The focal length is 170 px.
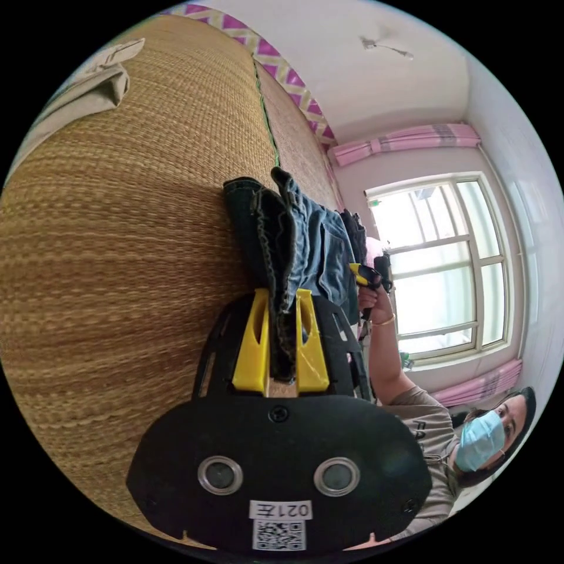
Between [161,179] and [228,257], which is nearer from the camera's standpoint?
[161,179]

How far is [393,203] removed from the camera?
1.965m

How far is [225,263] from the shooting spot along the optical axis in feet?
0.717

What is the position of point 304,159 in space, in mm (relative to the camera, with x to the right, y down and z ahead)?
(122, -742, 788)

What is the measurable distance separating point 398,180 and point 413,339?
2387 mm

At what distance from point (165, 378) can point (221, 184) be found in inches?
10.72

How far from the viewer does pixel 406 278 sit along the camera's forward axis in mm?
2071

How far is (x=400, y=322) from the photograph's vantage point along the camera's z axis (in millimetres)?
2163

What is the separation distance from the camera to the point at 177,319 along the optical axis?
150 mm

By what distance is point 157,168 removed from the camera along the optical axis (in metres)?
0.131

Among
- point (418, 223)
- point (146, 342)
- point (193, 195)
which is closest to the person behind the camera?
point (146, 342)

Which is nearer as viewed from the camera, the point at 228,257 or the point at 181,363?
the point at 181,363

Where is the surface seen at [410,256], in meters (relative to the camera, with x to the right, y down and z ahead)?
(1.864, -0.460, 1.993)

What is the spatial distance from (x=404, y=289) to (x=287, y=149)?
2455mm

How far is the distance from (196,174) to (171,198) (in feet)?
0.211

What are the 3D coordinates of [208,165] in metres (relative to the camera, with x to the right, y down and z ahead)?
(-0.117, -0.190, 0.200)

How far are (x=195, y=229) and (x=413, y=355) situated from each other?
3041 millimetres

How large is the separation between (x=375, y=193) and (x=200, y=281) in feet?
8.769

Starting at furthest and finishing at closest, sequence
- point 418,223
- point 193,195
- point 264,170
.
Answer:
1. point 418,223
2. point 264,170
3. point 193,195

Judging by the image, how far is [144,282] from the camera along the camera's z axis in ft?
0.405

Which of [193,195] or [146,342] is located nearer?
[146,342]

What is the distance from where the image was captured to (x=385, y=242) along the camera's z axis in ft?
7.014

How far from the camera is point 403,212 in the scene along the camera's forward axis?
1.928m
